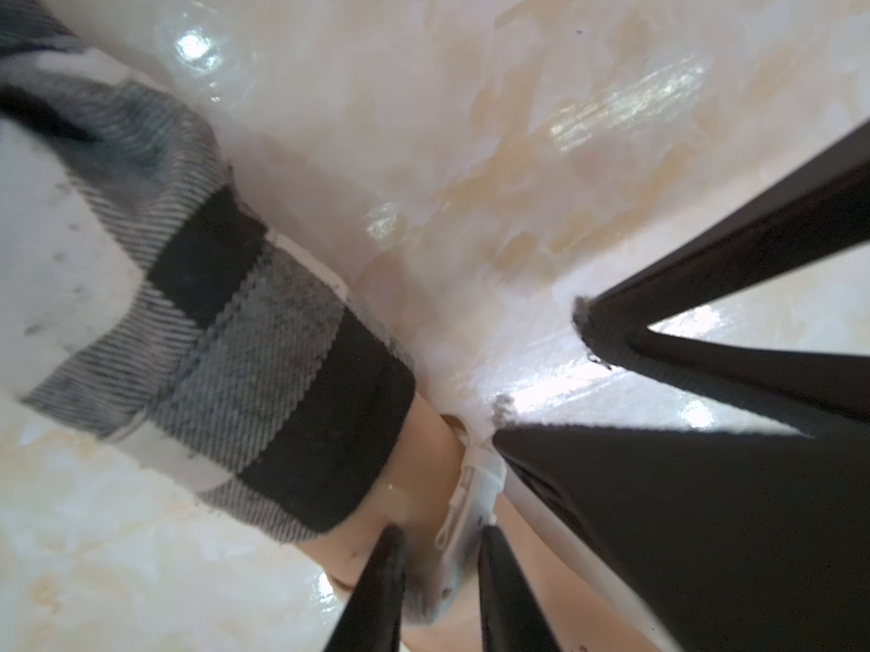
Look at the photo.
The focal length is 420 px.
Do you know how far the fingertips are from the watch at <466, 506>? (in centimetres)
1.0 cm.
